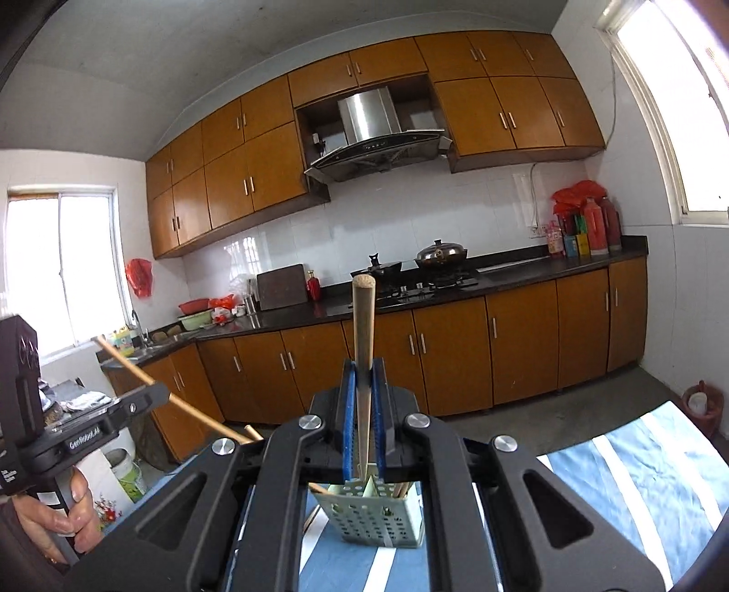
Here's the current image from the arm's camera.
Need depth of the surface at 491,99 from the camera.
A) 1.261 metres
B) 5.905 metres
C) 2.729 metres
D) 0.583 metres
A) 1.261 metres

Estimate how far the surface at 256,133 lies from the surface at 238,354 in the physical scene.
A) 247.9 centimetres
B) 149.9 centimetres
B) 149.9 centimetres

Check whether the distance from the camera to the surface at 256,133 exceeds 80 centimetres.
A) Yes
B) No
A) Yes

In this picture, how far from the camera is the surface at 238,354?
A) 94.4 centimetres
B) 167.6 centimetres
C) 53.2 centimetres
B) 167.6 centimetres

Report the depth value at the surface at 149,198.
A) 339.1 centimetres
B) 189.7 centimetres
B) 189.7 centimetres

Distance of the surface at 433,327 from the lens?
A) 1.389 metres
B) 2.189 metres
A) 1.389 metres

